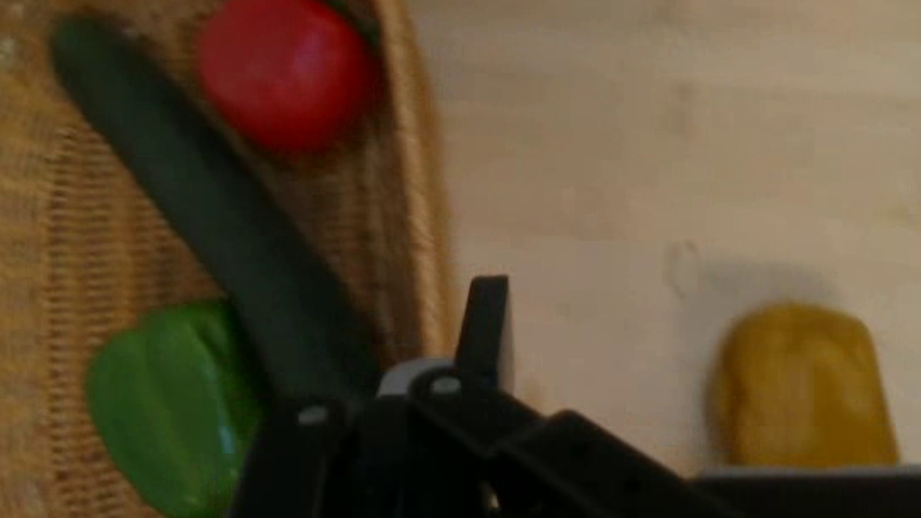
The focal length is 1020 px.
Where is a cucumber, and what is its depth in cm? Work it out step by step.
Position in the image: (311, 338)
Endpoints: (178, 234), (256, 180)
Apparent size = √((256 − 178)² + (234 − 180)²) = 95 px
Actual size ≈ 3.6 cm
Depth = focal length × actual size ÷ apparent size = 1020 × 3.6 ÷ 95 = 38.7 cm
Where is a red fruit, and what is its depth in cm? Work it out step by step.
Position in the image: (289, 72)
Endpoints: (225, 2), (344, 132)
Apparent size = √((344 − 225)² + (132 − 2)²) = 176 px
Actual size ≈ 7.1 cm
Depth = focal length × actual size ÷ apparent size = 1020 × 7.1 ÷ 176 = 41.1 cm
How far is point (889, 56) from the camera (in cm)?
40.7
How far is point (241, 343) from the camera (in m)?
0.394
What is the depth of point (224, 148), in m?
0.428
